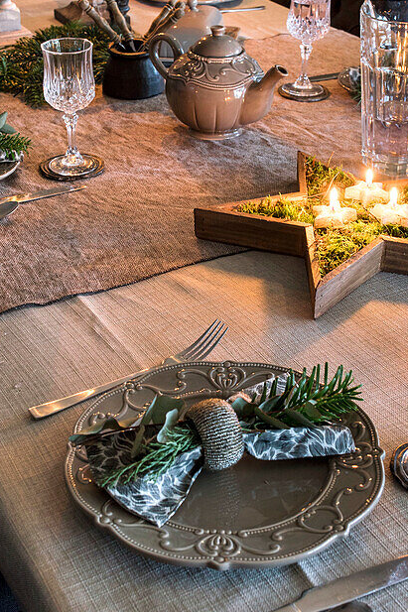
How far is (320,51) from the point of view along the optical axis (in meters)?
1.79

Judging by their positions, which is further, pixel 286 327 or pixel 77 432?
pixel 286 327

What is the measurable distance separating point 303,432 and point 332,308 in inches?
10.6

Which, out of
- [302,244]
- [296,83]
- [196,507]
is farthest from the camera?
[296,83]

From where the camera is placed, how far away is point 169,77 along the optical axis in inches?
52.2

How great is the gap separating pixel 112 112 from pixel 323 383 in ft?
2.80

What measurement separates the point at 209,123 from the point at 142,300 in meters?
0.47

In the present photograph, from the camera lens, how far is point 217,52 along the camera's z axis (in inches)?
50.5

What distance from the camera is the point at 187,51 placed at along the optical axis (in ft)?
4.76

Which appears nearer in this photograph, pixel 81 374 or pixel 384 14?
pixel 81 374

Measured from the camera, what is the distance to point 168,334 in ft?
3.01

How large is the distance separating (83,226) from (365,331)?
398 millimetres

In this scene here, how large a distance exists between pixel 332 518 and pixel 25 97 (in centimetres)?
110

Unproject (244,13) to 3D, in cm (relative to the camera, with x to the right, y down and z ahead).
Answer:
(10, -69, 205)

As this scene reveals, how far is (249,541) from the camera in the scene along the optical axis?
652mm

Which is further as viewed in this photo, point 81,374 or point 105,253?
point 105,253

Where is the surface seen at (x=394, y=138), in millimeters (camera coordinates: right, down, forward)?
(260, -229, 1198)

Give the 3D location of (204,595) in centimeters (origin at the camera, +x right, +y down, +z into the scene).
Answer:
(0, 20, 64)

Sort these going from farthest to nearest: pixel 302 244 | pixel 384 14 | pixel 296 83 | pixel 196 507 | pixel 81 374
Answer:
pixel 296 83 > pixel 384 14 > pixel 302 244 > pixel 81 374 > pixel 196 507

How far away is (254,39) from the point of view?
1843 mm

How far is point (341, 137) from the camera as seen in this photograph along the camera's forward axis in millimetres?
1390

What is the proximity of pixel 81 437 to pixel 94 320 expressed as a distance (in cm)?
22

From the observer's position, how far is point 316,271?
0.95m
